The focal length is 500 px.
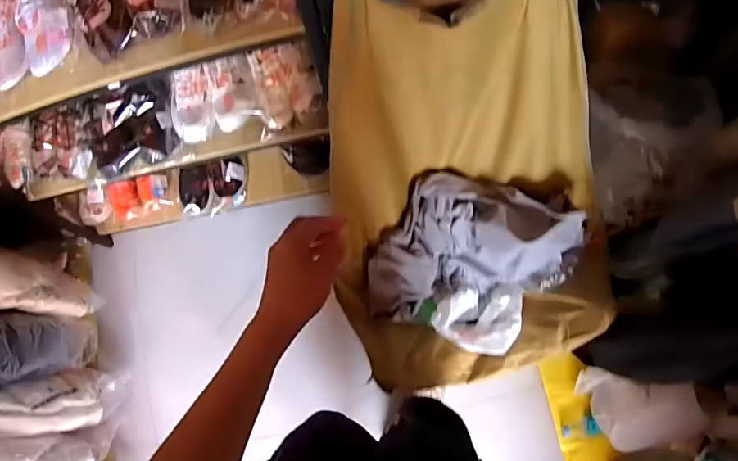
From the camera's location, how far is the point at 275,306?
0.460m

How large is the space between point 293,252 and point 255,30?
1.339 ft

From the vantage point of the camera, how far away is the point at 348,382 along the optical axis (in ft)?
4.777

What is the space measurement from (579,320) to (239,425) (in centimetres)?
74.4

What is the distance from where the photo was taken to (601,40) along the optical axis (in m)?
0.981

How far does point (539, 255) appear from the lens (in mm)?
978

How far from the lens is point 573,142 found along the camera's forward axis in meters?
0.928

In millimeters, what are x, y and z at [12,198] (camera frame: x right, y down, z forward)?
(-975, -65, 1118)

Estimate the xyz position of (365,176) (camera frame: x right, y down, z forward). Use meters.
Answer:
(-0.006, -0.103, 0.952)

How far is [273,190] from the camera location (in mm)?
1489

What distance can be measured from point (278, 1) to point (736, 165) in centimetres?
86.3

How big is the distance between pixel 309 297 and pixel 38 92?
671 millimetres

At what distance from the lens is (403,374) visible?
0.986 meters

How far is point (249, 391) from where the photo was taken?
0.419m

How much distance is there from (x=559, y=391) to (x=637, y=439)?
0.908ft

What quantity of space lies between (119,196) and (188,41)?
0.931 metres

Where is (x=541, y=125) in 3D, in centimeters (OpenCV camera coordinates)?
(33.3, -19.8, 91.2)

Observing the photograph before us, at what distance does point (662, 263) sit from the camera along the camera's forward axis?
964mm
